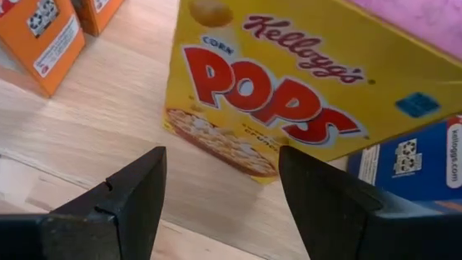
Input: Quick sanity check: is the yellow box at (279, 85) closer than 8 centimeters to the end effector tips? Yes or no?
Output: Yes
